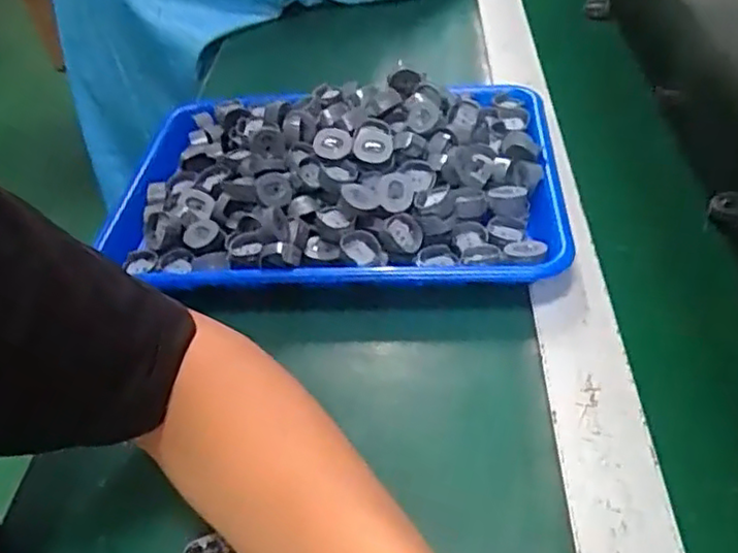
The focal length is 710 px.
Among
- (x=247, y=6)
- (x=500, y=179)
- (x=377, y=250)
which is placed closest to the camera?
(x=377, y=250)

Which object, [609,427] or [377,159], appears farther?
[377,159]

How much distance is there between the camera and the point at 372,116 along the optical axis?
56.6cm

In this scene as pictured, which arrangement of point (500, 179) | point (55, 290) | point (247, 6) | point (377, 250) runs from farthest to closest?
point (247, 6), point (500, 179), point (377, 250), point (55, 290)

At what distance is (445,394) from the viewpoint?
42.5 cm

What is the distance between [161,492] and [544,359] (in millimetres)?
233

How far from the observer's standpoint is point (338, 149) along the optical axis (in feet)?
1.722

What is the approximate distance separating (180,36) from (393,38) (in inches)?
10.35

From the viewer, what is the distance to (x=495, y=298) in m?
0.475

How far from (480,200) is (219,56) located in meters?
0.522

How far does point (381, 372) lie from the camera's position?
445 millimetres

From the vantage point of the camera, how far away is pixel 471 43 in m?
0.835

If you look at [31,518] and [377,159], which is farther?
[377,159]

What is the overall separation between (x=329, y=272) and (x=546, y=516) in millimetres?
201

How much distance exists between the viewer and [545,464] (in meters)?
0.378

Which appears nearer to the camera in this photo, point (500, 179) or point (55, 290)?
point (55, 290)

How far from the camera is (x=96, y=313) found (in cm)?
30.2

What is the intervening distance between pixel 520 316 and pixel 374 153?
0.159 metres

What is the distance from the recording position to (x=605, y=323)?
450 mm

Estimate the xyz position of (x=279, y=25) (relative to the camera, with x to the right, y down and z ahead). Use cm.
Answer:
(-11.3, -31.8, 89.9)

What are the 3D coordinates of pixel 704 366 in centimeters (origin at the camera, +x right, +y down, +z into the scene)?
(21.9, 5.9, 46.4)

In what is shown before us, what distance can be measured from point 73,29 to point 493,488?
3.038ft

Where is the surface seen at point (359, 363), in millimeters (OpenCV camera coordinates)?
(-6, 56, 453)
